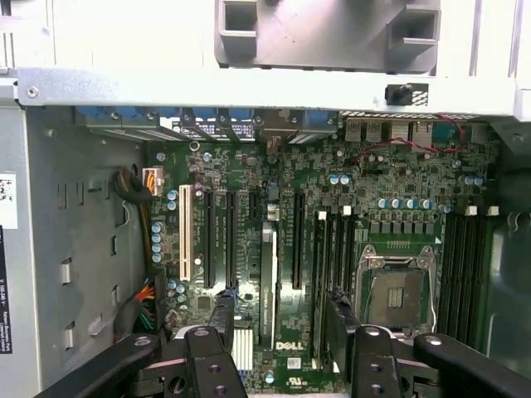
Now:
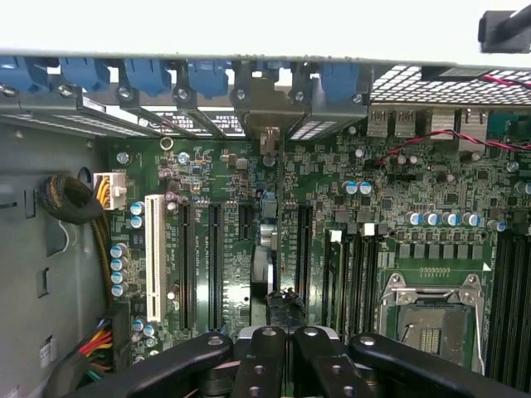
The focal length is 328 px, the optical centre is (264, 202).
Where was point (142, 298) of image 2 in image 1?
[175, 264]
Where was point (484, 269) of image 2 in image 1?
[436, 241]
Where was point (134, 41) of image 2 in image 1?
[210, 99]
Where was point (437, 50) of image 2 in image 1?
[364, 103]
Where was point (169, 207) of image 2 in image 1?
[197, 194]
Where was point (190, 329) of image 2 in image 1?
[212, 287]
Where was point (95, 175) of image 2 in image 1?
[144, 169]
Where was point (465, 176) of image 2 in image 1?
[421, 171]
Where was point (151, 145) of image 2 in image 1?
[182, 147]
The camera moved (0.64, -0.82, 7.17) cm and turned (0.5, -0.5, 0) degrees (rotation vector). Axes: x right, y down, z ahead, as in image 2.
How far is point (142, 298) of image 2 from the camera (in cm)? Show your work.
Match in image 1: (175, 264)
Lens distortion: small
Corrected for the turn = (175, 264) rotated by (-0.5, 0.5, 0) degrees = (178, 267)
Shift in x = 178 - 142 = 36 px
Pixels from centre = 178 - 264 = -86 px
Depth = (focal length * move right - pixels from centre * move ahead) / shift = (328 * 0.64 - (-86) * 7.17) / 36 = (209.92 - (-616.62)) / 36 = 826.54 / 36 = 23.0 cm
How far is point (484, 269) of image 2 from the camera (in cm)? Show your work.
Match in image 1: (436, 241)
Lens distortion: small
Corrected for the turn = (436, 241) rotated by (-0.5, 0.5, 0) degrees = (440, 244)
Shift in x = 440 - 484 = -44 px
Pixels from centre = 440 - 264 = 176 px
Depth = (focal length * move right - pixels from centre * move ahead) / shift = (328 * 0.64 - 176 * 7.17) / (-44) = (209.92 - 1261.92) / (-44) = -1052 / (-44) = 23.9 cm
